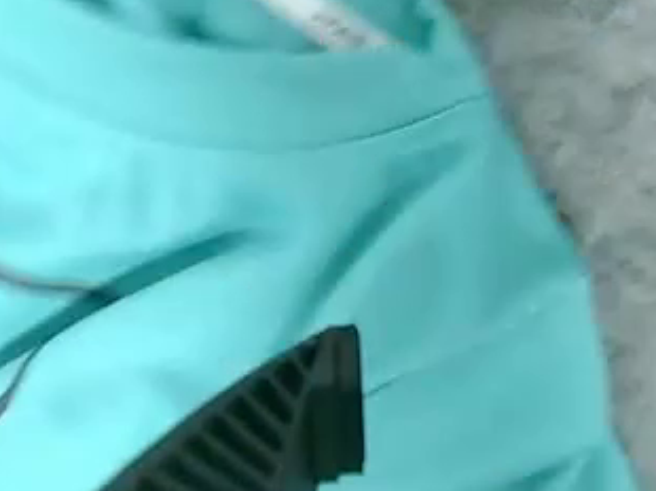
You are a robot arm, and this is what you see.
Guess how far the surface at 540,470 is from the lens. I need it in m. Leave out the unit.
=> 0.215
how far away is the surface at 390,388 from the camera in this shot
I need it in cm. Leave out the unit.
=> 21.1
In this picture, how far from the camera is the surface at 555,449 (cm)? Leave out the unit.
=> 21.3
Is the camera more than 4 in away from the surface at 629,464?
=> yes
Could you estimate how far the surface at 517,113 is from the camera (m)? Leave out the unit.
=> 0.196
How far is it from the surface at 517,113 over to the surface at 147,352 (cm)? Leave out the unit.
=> 9.4
